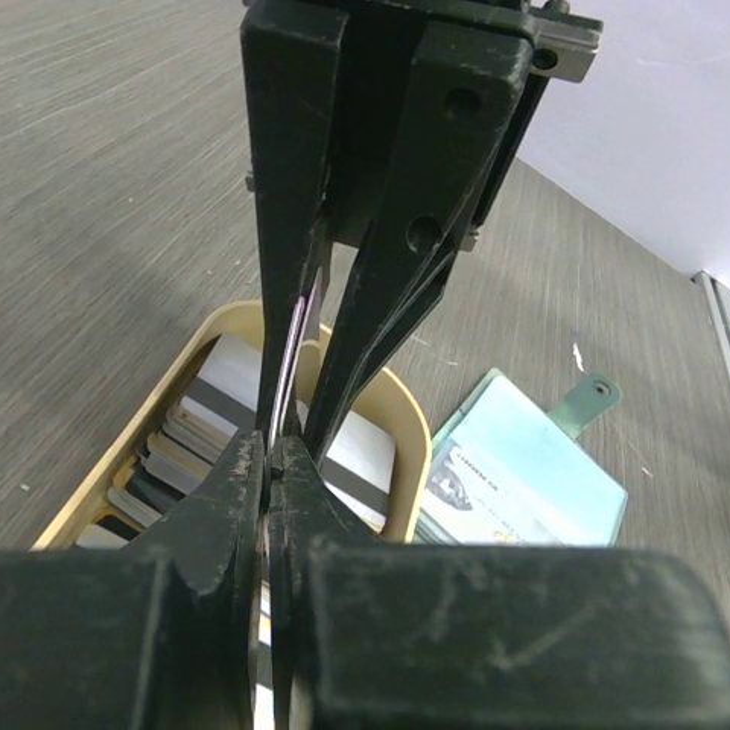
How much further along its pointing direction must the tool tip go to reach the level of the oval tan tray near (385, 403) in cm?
8.3

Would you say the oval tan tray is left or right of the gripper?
right

